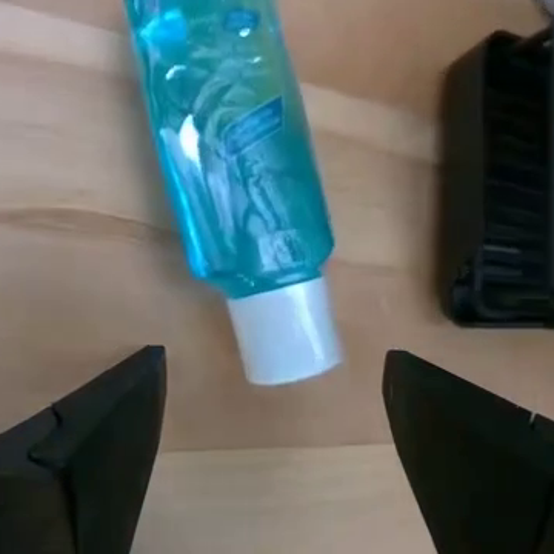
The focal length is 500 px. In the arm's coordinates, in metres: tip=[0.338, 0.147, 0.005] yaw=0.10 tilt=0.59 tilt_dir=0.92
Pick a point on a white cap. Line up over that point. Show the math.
White cap: pixel (282, 317)
Spot straight below the gripper: (273, 368)
Gap right in the image ≈ -0.002 m
Gap up in the image ≈ 0.011 m
Image right, in the arm's axes = (cos(yaw), sin(yaw)) = (cos(0.10), sin(0.10)) = (0.995, 0.100)
Image up, in the arm's axes = (-sin(yaw), cos(yaw)) = (-0.100, 0.995)
Move = gap right × image right + gap up × image up = -0.002 × (0.995, 0.100) + 0.011 × (-0.100, 0.995) = (-0.003, 0.011) m
Target = tip + move = (0.338, 0.147) + (-0.003, 0.011) = (0.335, 0.158) m
Distance to move = √((-0.003)² + 0.011²) = 0.011 m
Lined up before the move (within 0.02 m)? 0.011 < 0.02, so yes
